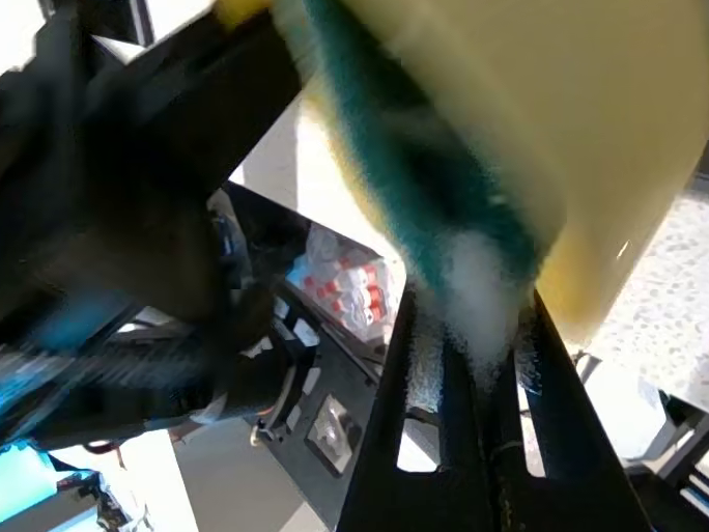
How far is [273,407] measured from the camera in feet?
2.03

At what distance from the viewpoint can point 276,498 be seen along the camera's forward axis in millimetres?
1809

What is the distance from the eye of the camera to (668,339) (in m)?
0.29

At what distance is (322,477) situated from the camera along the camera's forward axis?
0.60m

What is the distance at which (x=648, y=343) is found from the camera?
11.70 inches

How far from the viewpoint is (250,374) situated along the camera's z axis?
58.5 centimetres

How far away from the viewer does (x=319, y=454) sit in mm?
598

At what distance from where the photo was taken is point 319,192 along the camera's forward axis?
47.0 cm

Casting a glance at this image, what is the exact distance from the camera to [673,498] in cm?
82.3
